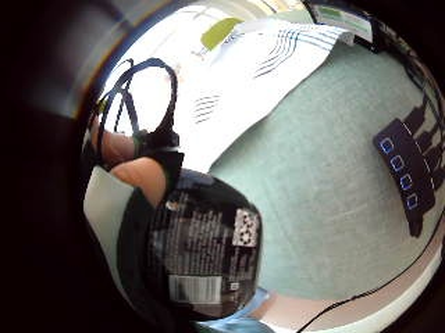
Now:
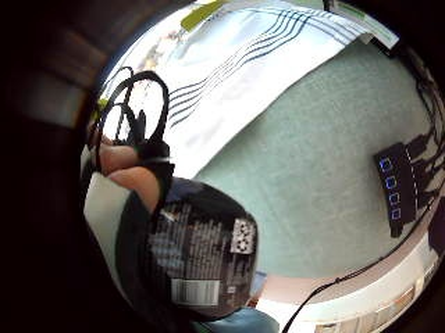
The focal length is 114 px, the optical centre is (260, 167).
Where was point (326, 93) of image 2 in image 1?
[318, 93]
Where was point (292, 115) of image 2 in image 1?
[291, 115]
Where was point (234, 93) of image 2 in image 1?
[245, 101]
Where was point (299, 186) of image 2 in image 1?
[300, 180]
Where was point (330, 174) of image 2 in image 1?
[330, 165]
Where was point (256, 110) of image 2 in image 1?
[261, 113]
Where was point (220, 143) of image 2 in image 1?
[230, 139]
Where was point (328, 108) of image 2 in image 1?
[322, 105]
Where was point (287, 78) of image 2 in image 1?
[286, 86]
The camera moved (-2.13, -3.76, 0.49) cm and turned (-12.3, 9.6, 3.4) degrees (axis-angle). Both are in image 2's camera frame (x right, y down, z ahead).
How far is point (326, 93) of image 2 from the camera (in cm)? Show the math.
Same point in image 1: (318, 93)
Lens distortion: too large to triangulate
Depth ~ 8.9 cm
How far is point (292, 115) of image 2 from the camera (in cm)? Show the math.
Same point in image 1: (291, 115)
Lens distortion: too large to triangulate
Depth ~ 11.0 cm
